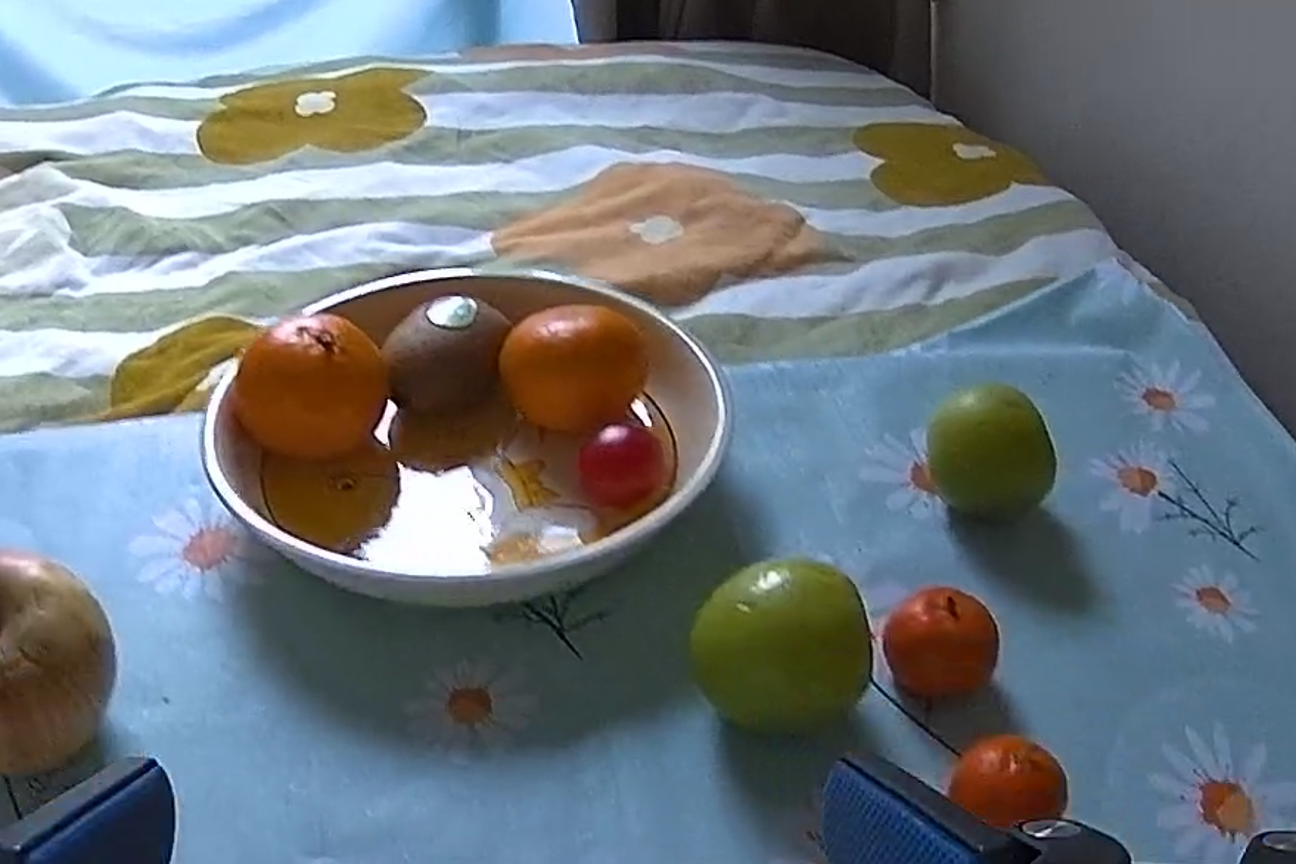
| the kiwi breadth | 46mm |
| the green fruit located at (780, 646) measured width | 54mm |
| the green fruit located at (780, 646) camera depth | 308mm |
